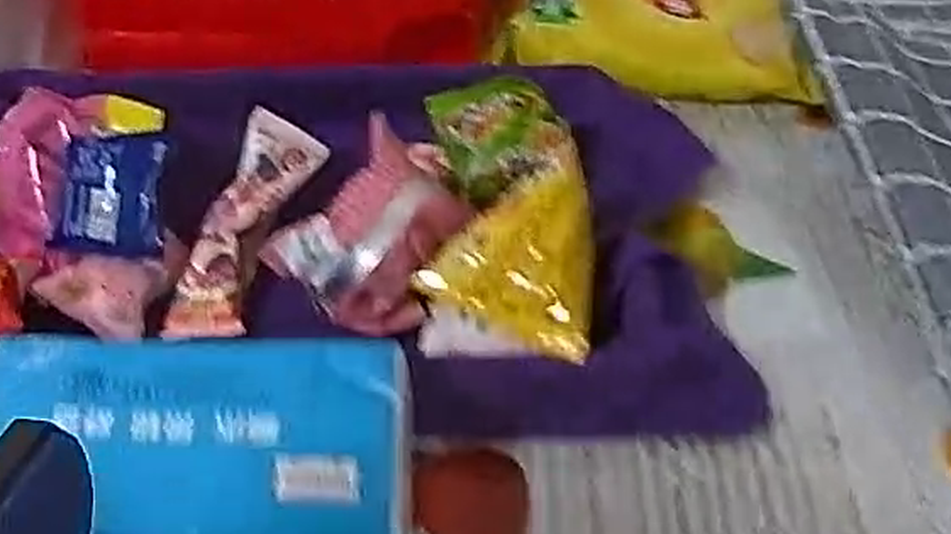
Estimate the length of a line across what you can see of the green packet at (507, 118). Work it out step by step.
Real size ≈ 5.2 cm
Edges: (446, 159), (543, 95)
Apparent size = √((543 − 446)² + (159 − 95)²) = 116 px
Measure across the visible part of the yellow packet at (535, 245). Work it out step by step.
Real size ≈ 5.6 cm
Edges: (448, 241), (594, 248)
Apparent size = √((594 − 448)² + (248 − 241)²) = 146 px
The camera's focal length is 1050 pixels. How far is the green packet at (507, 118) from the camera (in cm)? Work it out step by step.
Depth = focal length × real size ÷ apparent size = 1050 × 5.2 ÷ 116 = 47.1 cm
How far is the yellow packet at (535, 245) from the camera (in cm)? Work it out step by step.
Depth = focal length × real size ÷ apparent size = 1050 × 5.6 ÷ 146 = 40.3 cm
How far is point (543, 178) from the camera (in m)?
0.404
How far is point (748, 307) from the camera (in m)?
0.444
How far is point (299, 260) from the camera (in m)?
0.411
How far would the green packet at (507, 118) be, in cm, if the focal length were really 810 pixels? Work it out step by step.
Depth = focal length × real size ÷ apparent size = 810 × 5.2 ÷ 116 = 36.3 cm
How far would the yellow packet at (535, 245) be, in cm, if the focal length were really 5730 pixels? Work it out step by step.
Depth = focal length × real size ÷ apparent size = 5730 × 5.6 ÷ 146 = 219.8 cm
